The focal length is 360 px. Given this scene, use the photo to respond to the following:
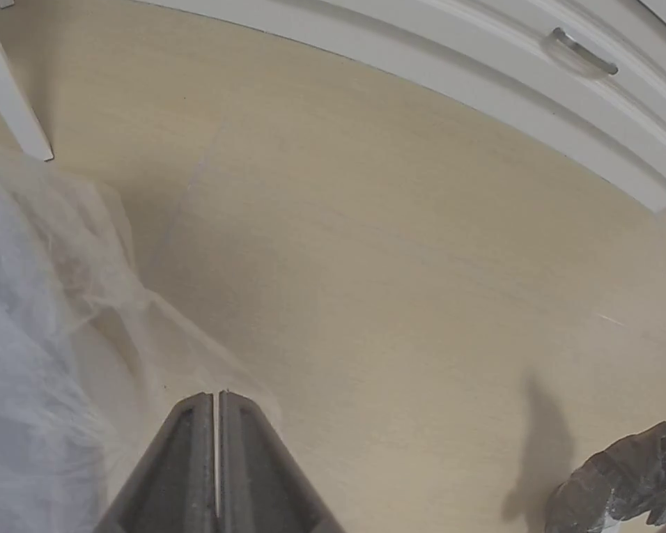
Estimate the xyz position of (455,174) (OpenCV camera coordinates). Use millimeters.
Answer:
(161, -112, 466)

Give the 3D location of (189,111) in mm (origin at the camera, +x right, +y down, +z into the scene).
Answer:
(-159, -179, 368)

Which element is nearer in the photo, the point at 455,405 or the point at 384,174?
the point at 455,405

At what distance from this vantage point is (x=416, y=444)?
336 millimetres

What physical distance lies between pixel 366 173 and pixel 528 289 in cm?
24.2

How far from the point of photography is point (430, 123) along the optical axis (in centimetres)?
48.6

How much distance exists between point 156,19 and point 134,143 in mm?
242

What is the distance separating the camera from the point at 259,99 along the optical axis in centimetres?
40.7

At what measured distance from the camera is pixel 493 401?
37.8 centimetres

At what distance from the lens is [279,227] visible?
359 mm

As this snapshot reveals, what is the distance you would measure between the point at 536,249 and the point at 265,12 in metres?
0.480

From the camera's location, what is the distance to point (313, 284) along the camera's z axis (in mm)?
351

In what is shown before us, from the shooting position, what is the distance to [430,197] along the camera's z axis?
43.8 cm

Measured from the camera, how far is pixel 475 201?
0.462 meters

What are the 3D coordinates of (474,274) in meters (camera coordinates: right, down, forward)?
(0.160, 0.012, 0.421)

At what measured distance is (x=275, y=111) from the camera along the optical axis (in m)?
0.408

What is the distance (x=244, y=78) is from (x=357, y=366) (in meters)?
0.359

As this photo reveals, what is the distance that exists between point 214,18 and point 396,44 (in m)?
0.268

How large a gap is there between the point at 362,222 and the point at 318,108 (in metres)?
0.160

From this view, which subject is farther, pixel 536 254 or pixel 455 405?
pixel 536 254
